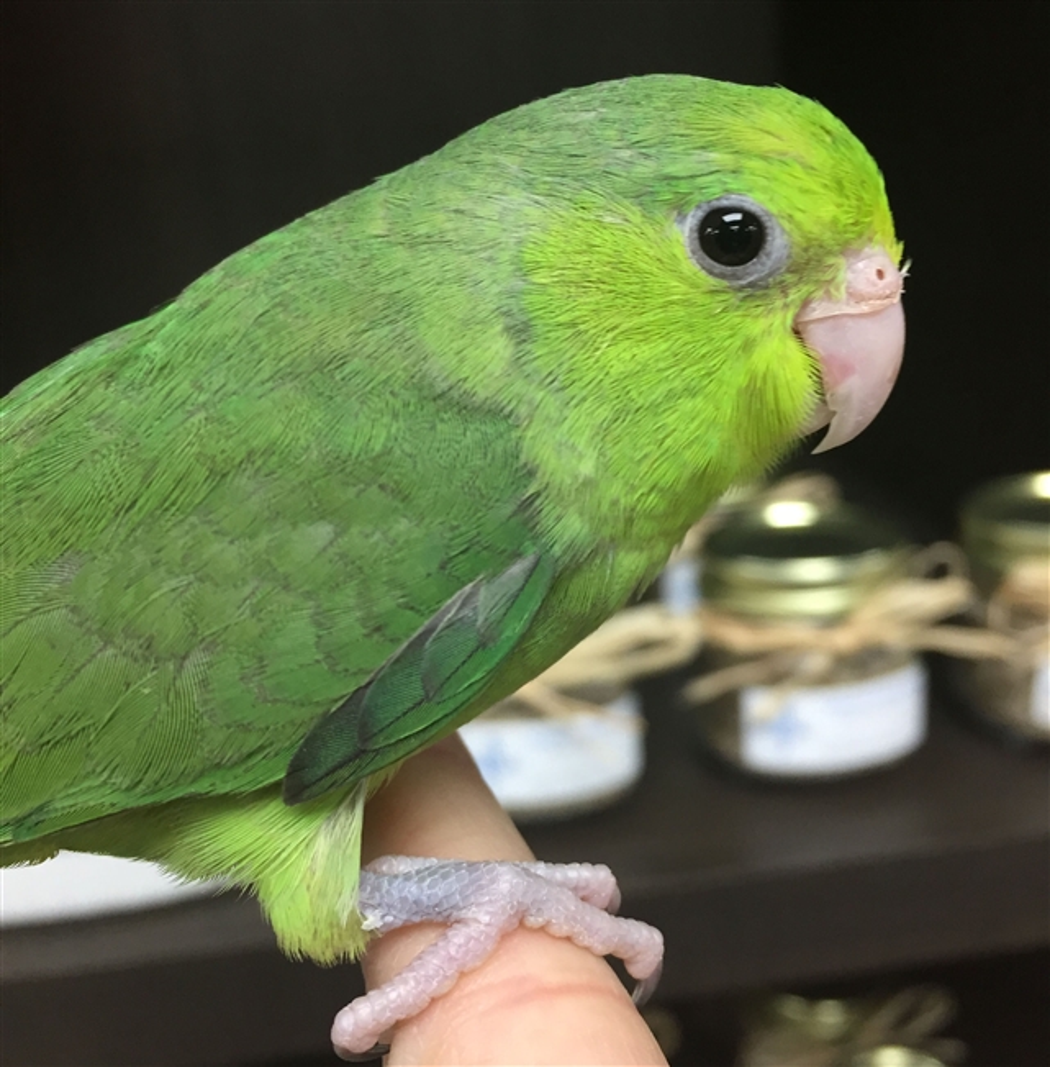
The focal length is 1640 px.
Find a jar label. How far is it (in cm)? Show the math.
Pixel: (834, 725)
Edges: (741, 740), (924, 708)
Span in pixels = √((924 - 741)² + (740 - 708)²) = 186 px
Physical span ≈ 4.6 cm
Distance from the camera = focal length · physical span / span in pixels = 1640 · 4.6 / 186 = 40.6 cm
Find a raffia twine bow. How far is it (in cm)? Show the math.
Pixel: (878, 628)
Edges: (685, 690), (1032, 602)
Span in pixels = √((1032 - 685)² + (690 - 602)²) = 358 px
Physical span ≈ 9.1 cm
Distance from the camera = focal length · physical span / span in pixels = 1640 · 9.1 / 358 = 41.7 cm
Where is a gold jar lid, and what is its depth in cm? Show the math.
Pixel: (800, 559)
Edges: (703, 569), (906, 549)
Span in pixels = √((906 - 703)² + (569 - 549)²) = 204 px
Physical span ≈ 5.2 cm
Distance from the camera = focal length · physical span / span in pixels = 1640 · 5.2 / 204 = 41.8 cm
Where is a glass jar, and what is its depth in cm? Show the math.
Pixel: (801, 648)
Edges: (785, 500), (824, 776)
Span in pixels = √((824 - 785)² + (776 - 500)²) = 279 px
Physical span ≈ 7.0 cm
Distance from the camera = focal length · physical span / span in pixels = 1640 · 7.0 / 279 = 41.1 cm
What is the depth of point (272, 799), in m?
0.30
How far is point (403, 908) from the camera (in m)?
0.31
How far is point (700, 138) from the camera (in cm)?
28.4
